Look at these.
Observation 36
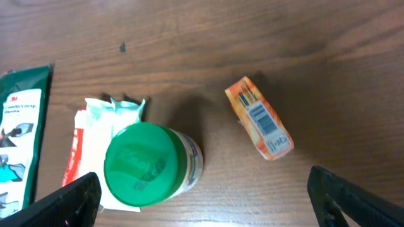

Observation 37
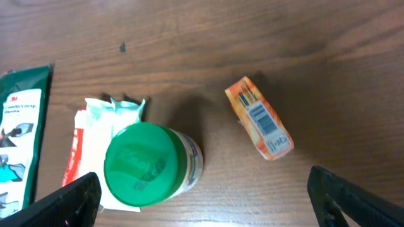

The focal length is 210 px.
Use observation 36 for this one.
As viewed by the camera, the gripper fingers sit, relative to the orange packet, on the left.
